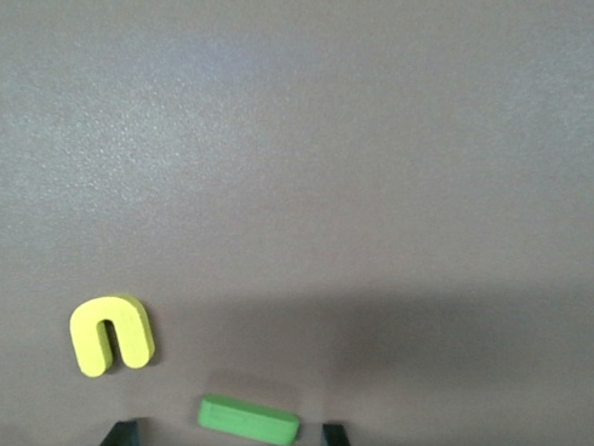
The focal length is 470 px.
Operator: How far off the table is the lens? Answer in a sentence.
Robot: The camera is at 15.2cm.
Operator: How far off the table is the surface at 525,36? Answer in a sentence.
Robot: Its height is 0.0cm.
